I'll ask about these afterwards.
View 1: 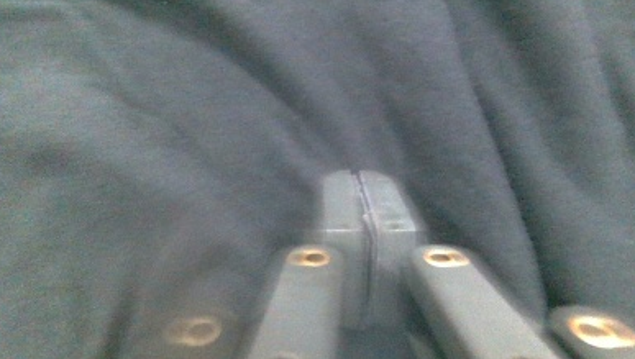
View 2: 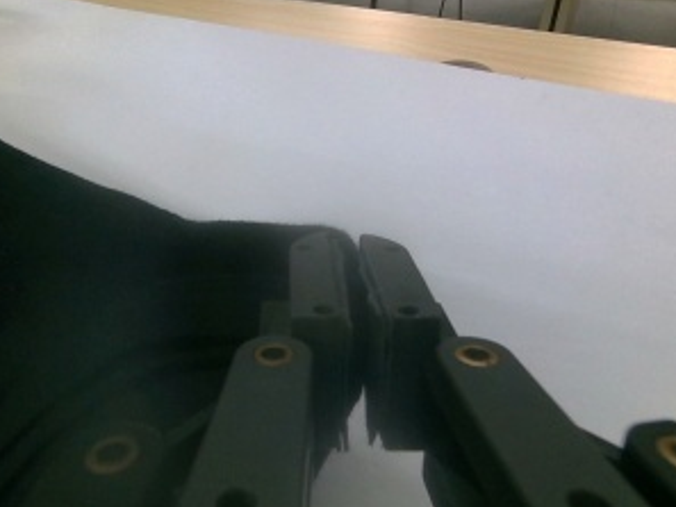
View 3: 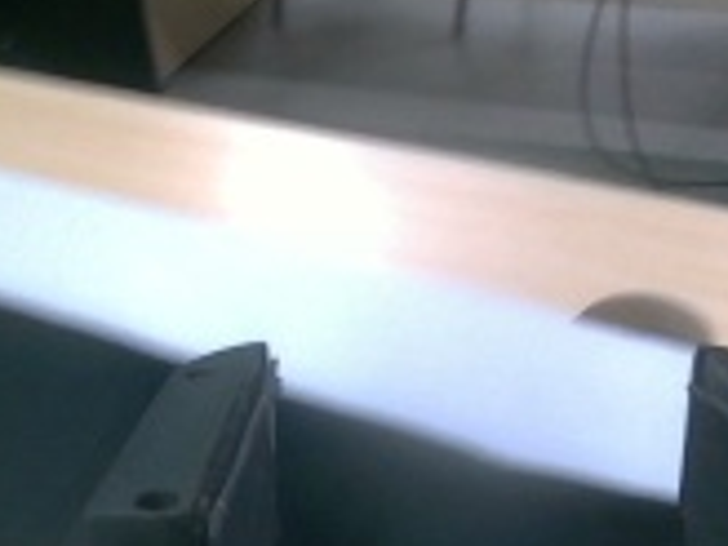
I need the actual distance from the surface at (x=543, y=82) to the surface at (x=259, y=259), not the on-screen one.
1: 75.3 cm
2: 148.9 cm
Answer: 2
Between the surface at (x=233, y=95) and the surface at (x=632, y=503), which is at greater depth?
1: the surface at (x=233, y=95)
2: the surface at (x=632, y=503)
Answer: 1
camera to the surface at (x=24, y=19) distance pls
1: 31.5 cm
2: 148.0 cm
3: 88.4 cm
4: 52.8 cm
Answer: 2
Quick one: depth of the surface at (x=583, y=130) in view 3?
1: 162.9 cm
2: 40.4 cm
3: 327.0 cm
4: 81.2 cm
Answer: 1
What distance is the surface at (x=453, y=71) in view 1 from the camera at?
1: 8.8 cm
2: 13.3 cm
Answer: 2
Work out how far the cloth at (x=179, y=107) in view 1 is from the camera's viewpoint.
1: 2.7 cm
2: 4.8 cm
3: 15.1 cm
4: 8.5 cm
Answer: 3
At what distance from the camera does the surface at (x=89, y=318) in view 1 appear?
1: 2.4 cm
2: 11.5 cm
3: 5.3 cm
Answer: 2
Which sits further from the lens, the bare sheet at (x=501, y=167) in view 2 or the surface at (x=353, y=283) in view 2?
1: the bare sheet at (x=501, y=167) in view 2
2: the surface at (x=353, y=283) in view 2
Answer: 1
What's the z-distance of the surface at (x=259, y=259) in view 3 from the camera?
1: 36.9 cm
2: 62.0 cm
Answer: 1
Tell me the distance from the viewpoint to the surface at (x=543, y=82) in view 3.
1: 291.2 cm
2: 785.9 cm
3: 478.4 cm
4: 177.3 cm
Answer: 4
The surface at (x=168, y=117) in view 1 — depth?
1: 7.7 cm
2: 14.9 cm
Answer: 2
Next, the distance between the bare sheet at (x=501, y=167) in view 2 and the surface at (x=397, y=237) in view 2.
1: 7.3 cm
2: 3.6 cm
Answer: 1
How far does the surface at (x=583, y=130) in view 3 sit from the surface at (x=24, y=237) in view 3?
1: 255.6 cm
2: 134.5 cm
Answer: 2
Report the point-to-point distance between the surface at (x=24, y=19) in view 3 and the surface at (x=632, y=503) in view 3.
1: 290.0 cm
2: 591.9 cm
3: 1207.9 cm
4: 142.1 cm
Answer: 4
